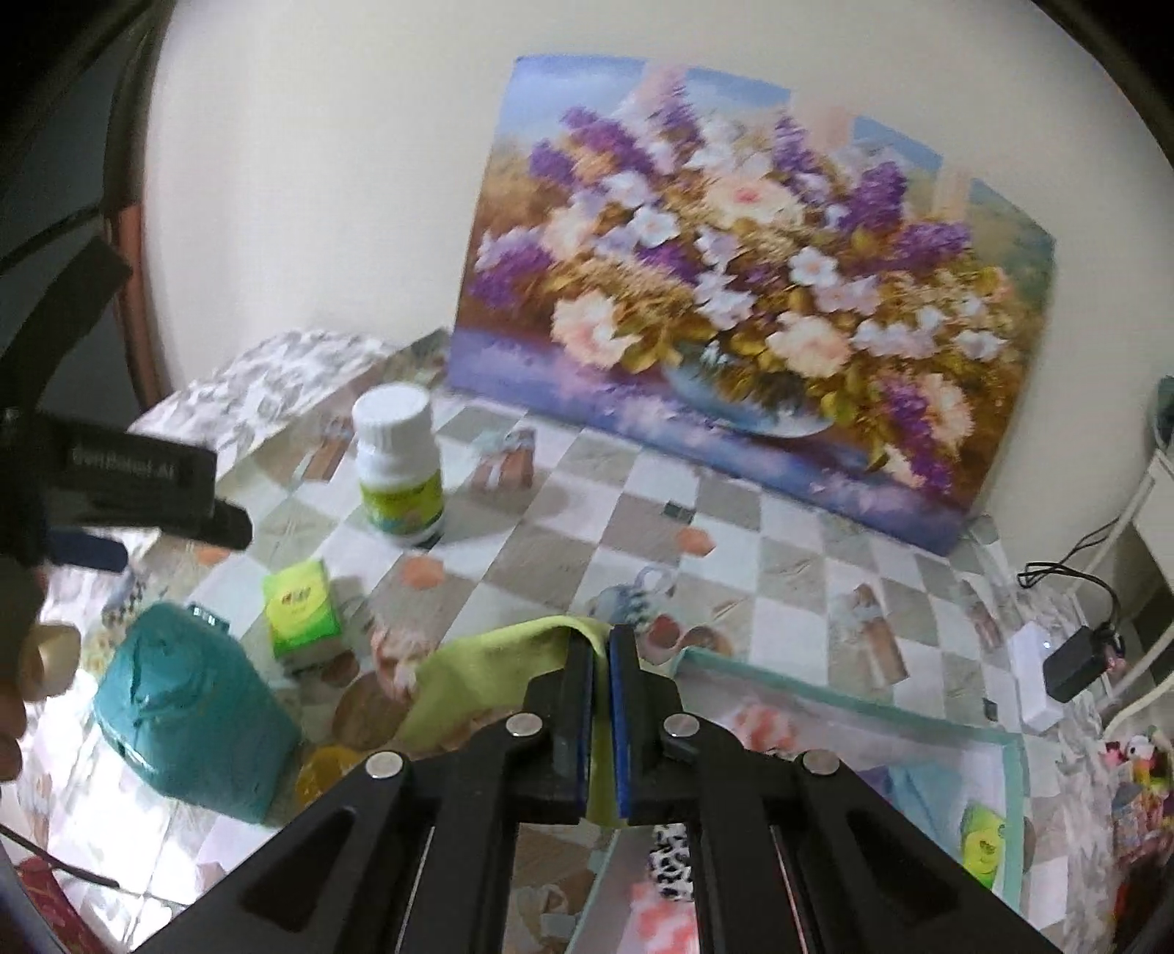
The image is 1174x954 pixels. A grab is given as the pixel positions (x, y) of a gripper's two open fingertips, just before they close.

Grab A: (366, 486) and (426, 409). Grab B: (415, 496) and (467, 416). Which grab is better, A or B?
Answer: A

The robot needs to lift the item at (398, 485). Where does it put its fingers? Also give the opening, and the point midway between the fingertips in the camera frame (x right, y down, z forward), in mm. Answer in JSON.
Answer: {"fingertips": [[343, 455], [450, 436]], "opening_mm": 74, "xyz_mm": [-129, -47, 272]}

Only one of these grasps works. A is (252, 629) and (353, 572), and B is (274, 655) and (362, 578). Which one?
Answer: A

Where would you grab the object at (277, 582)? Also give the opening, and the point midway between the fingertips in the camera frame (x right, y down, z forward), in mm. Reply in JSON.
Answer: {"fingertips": [[249, 622], [368, 604]], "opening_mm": 89, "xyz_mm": [-186, 62, 243]}

